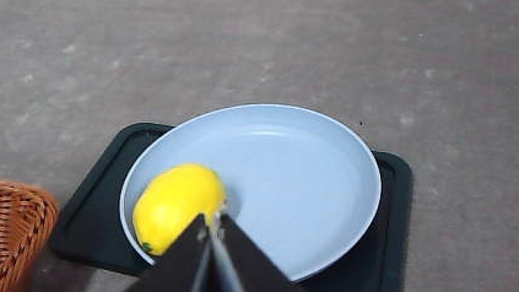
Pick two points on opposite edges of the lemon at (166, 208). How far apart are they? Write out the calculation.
Real span ≈ 7.0 cm
Opposite edges: (135, 230), (217, 176)
Span in pixels = sqrt((217 - 135)^2 + (230 - 176)^2) = 98 px
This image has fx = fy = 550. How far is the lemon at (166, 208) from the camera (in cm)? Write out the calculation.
Distance = focal length * real span / span in pixels = 550 * 7.0 / 98 = 39.3 cm
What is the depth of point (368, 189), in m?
0.407
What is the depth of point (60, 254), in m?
0.428
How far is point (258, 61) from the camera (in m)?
0.623
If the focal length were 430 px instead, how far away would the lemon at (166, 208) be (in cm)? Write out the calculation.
Distance = focal length * real span / span in pixels = 430 * 7.0 / 98 = 30.7 cm
